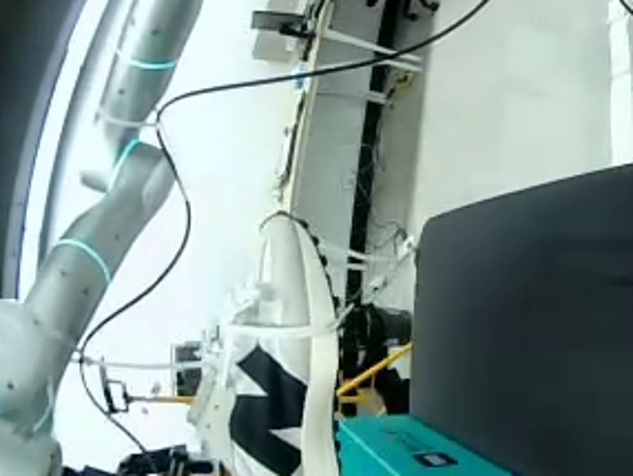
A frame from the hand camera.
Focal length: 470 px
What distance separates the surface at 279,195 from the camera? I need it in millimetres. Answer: 3138 millimetres from the camera.
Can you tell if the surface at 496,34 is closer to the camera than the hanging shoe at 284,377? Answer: nope
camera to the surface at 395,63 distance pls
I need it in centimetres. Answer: Roughly 314.8 centimetres.
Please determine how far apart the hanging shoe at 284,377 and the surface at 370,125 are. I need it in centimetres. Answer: The distance is about 358.0 centimetres.
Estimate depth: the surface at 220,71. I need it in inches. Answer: 137.6 inches from the camera.
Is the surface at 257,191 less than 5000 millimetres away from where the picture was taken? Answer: yep
